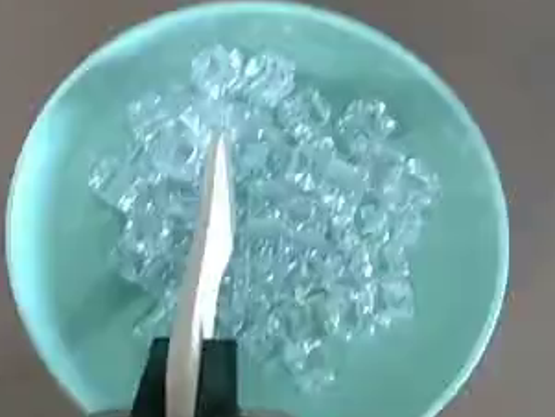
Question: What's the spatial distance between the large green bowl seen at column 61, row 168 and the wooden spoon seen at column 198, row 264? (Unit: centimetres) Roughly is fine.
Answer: approx. 16 cm

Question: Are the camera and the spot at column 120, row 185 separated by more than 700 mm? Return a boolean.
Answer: false

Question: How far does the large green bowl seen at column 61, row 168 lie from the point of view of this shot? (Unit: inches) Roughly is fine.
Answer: approx. 12 in

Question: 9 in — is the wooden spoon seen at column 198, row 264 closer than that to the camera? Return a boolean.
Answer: true

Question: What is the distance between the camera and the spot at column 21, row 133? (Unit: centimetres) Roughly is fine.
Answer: approx. 37 cm

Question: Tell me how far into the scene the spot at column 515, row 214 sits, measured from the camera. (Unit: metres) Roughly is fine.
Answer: approx. 0.38 m

